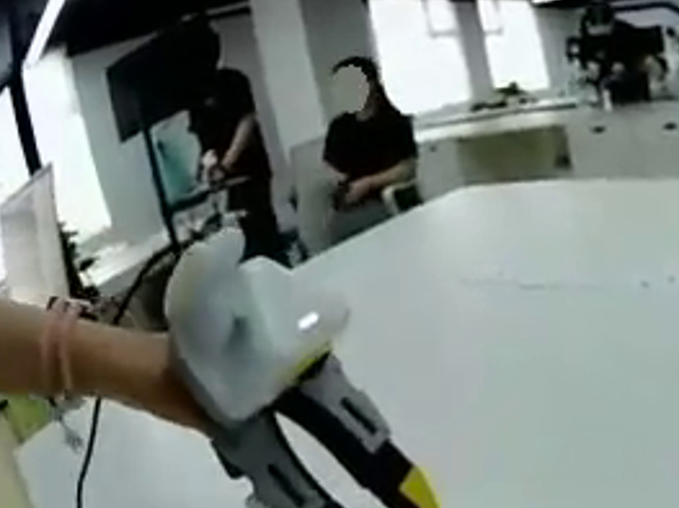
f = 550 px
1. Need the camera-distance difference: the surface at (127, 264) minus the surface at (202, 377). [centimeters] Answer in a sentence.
Behind the surface at (202, 377), at a greater camera distance, sits the surface at (127, 264), by 211.1 cm.
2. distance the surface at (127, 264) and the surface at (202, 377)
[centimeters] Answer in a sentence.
The real-world distance between the surface at (127, 264) and the surface at (202, 377) is approximately 229.7 cm.
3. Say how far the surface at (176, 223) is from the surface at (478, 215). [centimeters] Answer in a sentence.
Between the surface at (176, 223) and the surface at (478, 215), the distance is 153.0 cm.
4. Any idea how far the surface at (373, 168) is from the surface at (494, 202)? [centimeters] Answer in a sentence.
Between the surface at (373, 168) and the surface at (494, 202), the distance is 122.8 cm.
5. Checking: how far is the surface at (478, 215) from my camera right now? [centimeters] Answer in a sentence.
The depth at the surface at (478, 215) is 103.3 cm.
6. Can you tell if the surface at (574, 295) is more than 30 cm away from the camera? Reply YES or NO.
YES.
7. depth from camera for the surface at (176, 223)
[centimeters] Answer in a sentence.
Seen from the camera, the surface at (176, 223) lies at a depth of 222.6 cm.
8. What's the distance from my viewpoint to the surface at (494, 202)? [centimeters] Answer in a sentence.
The surface at (494, 202) lies at roughly 110.7 cm from the camera.
